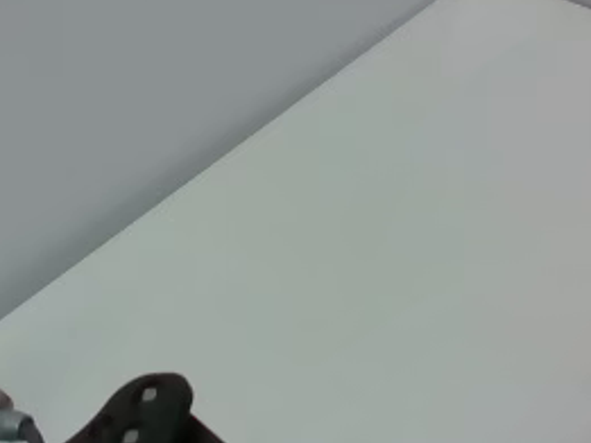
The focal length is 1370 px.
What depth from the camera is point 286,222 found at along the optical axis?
0.659m

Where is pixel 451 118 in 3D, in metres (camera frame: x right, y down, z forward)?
(0.075, -0.049, 0.669)

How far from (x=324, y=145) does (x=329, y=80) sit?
0.064 m

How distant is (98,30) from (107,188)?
0.087 metres

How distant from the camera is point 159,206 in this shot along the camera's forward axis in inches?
28.30

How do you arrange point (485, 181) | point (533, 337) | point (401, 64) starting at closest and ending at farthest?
point (533, 337) → point (485, 181) → point (401, 64)

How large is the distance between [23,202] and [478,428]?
0.968 ft

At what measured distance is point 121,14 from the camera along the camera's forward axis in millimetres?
686

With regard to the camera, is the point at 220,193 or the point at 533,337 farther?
the point at 220,193

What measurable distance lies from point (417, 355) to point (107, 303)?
0.609ft

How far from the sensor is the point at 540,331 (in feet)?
1.750

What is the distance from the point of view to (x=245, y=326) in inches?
24.08

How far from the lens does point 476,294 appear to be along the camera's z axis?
56.5 centimetres

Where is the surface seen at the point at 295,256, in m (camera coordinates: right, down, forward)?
(0.000, 0.016, 0.636)

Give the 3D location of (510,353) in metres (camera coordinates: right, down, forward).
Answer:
(0.082, 0.051, 0.530)

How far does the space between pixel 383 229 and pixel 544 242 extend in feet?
0.268

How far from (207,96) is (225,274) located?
0.406ft

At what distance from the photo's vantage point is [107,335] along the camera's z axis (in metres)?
0.650

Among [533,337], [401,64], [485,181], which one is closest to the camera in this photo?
[533,337]

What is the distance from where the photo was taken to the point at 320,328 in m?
0.588

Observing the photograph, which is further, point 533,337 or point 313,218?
point 313,218

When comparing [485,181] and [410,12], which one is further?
[410,12]

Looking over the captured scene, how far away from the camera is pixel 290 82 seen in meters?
0.753
